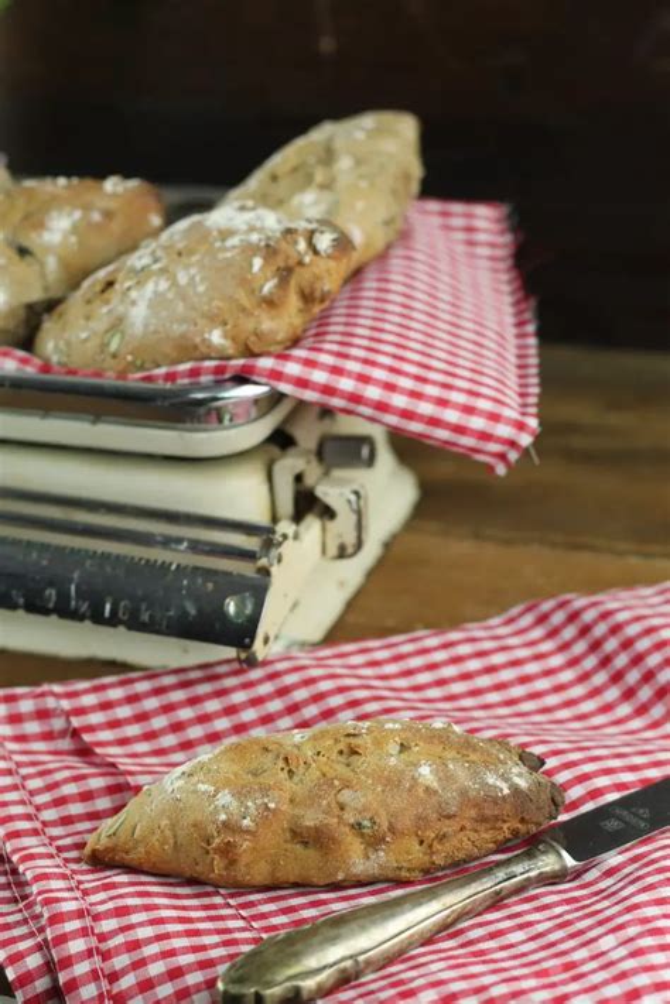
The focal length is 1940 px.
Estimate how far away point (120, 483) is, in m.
0.798
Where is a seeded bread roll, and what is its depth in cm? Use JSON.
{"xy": [330, 808], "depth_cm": 63.5}
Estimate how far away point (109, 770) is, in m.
0.716
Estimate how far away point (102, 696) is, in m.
0.763
